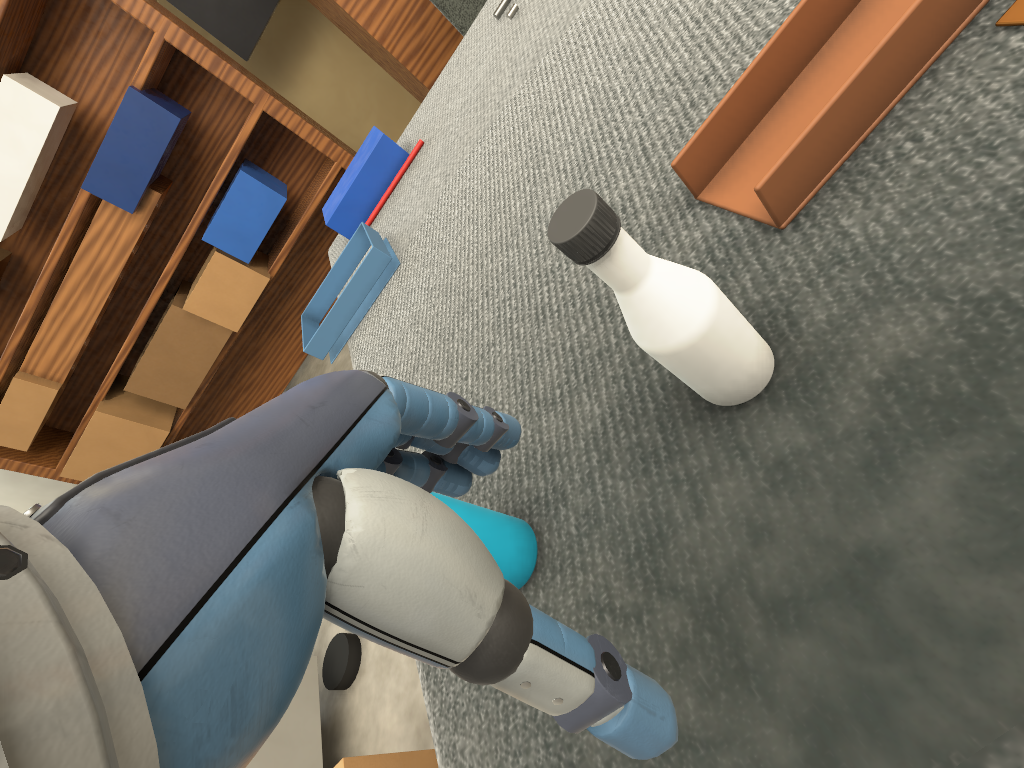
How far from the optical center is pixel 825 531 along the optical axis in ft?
1.023

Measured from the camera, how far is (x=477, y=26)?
1411 millimetres

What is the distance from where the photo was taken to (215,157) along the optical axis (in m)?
3.145

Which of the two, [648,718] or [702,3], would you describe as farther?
[702,3]

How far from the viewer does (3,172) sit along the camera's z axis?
2521mm

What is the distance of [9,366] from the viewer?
9.860ft

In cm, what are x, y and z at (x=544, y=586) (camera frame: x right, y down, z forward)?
(3.1, 19.3, 45.4)

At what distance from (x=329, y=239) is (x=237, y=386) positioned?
1.500 m

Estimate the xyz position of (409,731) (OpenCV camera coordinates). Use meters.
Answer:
(-0.350, 1.188, 1.628)

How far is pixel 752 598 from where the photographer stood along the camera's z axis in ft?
1.072

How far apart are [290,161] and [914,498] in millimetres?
3863

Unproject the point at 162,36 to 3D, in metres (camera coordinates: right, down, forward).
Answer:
(-1.801, -1.791, 2.454)

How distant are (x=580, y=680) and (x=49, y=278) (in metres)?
3.932

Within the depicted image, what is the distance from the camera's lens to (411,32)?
238.2 centimetres

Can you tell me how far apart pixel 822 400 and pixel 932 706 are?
0.183 metres

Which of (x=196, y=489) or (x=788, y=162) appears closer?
(x=196, y=489)

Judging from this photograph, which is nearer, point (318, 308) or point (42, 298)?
point (318, 308)

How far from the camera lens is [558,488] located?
1.605 ft

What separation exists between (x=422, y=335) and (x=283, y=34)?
4.040 m

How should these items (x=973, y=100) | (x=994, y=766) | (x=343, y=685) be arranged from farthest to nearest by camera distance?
(x=343, y=685) > (x=973, y=100) > (x=994, y=766)

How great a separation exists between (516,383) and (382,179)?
1.013 metres

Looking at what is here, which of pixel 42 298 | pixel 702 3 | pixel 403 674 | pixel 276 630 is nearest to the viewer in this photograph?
pixel 276 630

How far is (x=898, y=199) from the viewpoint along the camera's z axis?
361mm
